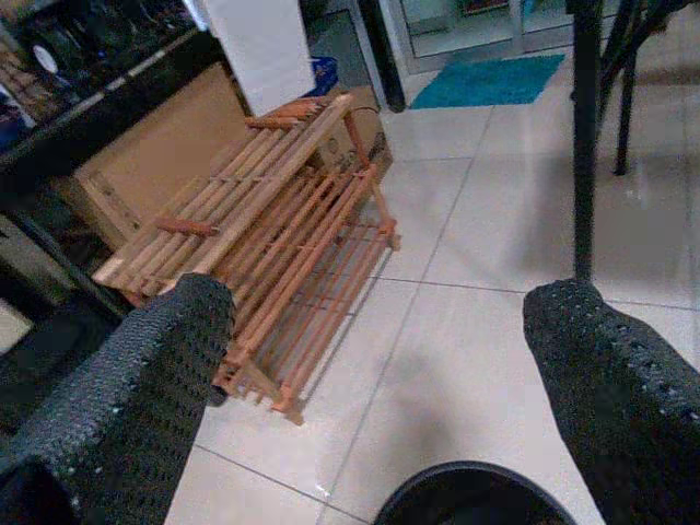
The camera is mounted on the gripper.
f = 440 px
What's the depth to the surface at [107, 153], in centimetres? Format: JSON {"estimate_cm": 87.6}
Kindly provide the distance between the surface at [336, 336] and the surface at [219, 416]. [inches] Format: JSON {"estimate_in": 13.3}
